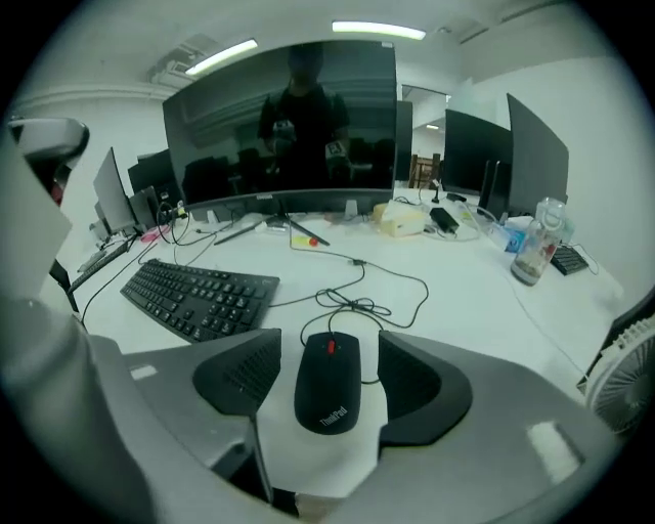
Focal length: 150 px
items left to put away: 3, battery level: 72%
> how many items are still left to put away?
3 items
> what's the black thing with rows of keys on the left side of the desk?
it's a computer keyboard.
> Find the depth of the black computer mouse at (329, 385). Use inches.
4.2 in
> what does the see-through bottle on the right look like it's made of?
it looks like it's made of clear plastic.
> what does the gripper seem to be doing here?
picking up a computer mouse
